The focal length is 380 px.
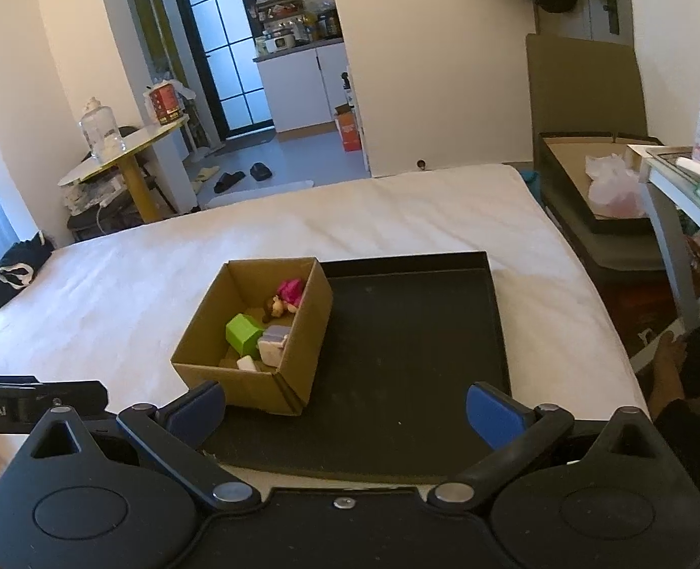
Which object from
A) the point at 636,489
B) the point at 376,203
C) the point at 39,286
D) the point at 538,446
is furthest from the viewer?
the point at 39,286

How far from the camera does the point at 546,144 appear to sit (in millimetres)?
749

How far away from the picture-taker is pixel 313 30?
95.83 inches

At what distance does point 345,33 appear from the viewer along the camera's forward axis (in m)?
1.38

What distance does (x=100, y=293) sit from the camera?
0.77m

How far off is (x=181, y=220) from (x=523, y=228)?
2.844ft

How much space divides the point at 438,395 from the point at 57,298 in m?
1.00

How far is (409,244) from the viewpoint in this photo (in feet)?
2.18

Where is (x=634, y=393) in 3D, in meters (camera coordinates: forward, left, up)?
(0.341, -0.338, -0.127)

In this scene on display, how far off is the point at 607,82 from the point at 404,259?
78.6cm

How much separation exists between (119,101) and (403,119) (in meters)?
1.44

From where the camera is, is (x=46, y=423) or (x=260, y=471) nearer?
(x=46, y=423)

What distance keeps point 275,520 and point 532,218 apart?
70.7 cm

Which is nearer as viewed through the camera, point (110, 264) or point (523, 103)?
point (110, 264)

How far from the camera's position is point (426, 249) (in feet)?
2.11

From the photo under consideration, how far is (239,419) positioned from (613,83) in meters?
1.12

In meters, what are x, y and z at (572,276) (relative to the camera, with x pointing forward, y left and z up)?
(0.507, -0.340, 0.014)

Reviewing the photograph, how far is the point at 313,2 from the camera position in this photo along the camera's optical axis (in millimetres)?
2393

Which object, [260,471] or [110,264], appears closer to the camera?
[260,471]

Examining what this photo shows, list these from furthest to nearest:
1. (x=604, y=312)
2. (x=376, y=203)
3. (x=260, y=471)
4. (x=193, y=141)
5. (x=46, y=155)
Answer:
(x=193, y=141)
(x=46, y=155)
(x=376, y=203)
(x=604, y=312)
(x=260, y=471)

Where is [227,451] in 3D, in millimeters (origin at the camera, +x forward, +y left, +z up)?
(400, 146, -198)

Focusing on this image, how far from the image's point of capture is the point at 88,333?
0.65 meters

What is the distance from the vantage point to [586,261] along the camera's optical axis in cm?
57.9
